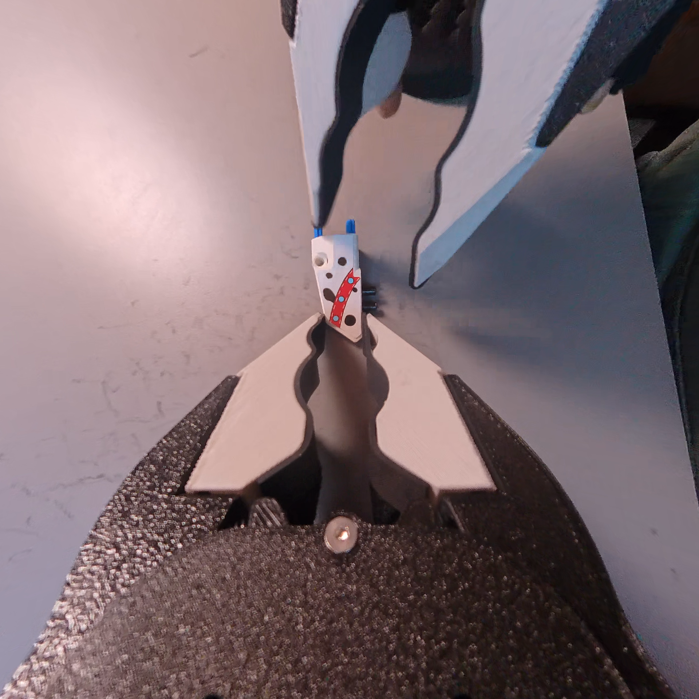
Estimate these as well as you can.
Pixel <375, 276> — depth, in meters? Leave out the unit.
0.160
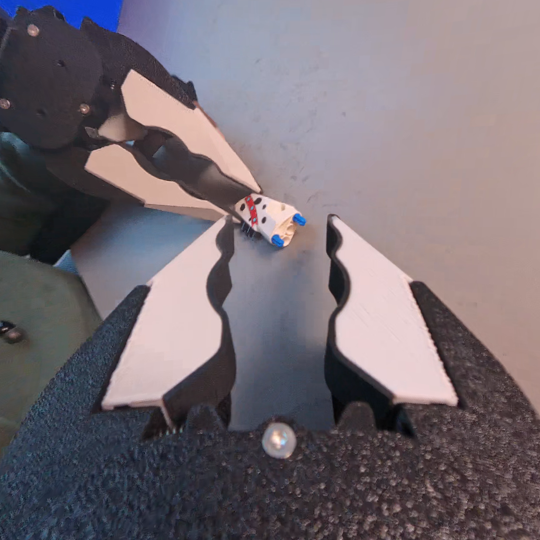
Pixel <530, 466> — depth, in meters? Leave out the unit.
0.053
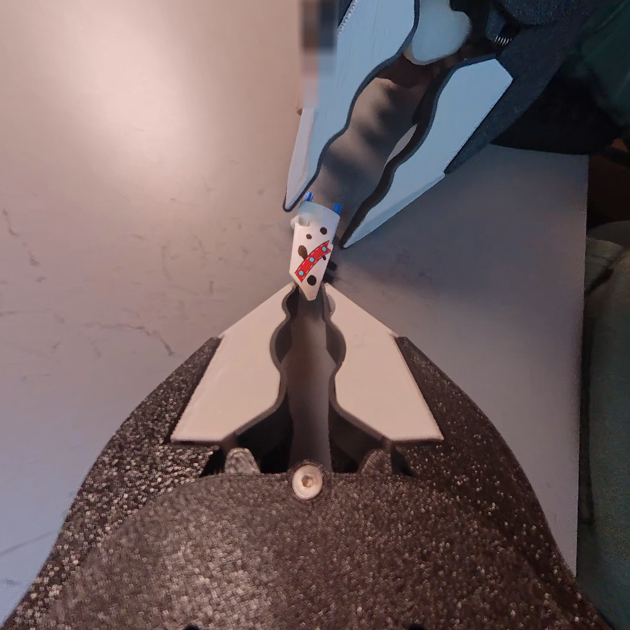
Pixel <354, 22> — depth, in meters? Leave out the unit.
0.104
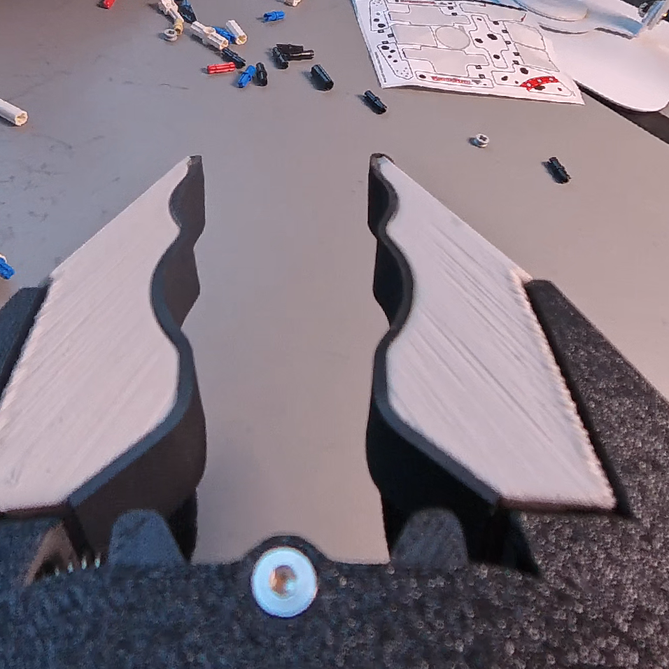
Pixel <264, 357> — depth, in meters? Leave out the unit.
0.205
